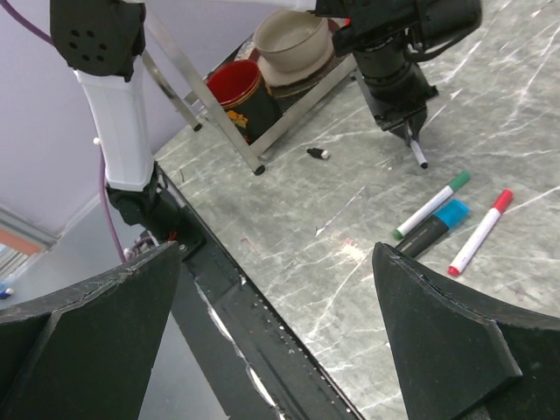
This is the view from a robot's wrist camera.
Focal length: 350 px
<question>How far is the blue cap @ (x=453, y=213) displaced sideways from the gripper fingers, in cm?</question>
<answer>Right 20.1 cm</answer>
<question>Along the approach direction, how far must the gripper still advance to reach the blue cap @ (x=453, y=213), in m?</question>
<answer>~0.175 m</answer>
